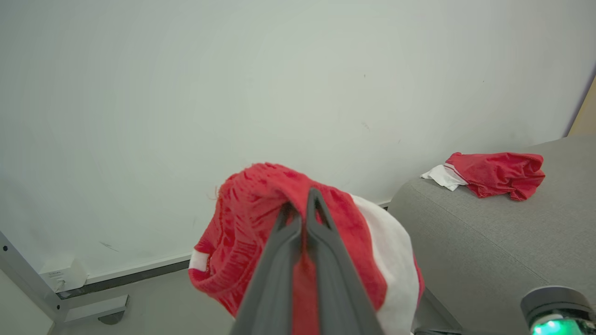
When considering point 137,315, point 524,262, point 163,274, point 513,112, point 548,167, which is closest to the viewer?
point 524,262

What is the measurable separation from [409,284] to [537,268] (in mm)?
470

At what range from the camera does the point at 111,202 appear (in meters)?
0.638

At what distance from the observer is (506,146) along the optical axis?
1.104m

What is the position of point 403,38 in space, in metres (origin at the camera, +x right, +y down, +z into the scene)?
(0.331, -0.438, 0.698)

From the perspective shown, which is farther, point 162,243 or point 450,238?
point 162,243

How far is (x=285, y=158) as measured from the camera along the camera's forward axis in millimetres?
753

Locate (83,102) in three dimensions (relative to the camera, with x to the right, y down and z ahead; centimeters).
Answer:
(-50.7, -18.0, 51.5)

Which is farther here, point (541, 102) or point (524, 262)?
point (541, 102)

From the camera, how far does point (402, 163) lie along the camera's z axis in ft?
3.059

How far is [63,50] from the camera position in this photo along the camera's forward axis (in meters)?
0.461

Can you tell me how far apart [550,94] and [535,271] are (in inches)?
47.38

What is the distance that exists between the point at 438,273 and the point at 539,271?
0.205 m

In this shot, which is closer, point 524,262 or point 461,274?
point 524,262

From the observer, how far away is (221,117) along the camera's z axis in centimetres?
63.4

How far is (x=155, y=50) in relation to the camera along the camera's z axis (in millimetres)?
519

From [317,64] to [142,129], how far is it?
1.670 feet

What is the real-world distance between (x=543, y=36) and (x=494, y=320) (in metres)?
1.160

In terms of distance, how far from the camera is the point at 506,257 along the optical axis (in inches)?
16.81

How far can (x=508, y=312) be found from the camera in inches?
16.13

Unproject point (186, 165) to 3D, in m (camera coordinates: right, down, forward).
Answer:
(-0.325, -0.037, 0.661)

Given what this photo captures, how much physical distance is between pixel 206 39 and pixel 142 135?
298mm

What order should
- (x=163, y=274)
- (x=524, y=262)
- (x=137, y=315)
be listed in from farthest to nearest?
(x=163, y=274), (x=137, y=315), (x=524, y=262)
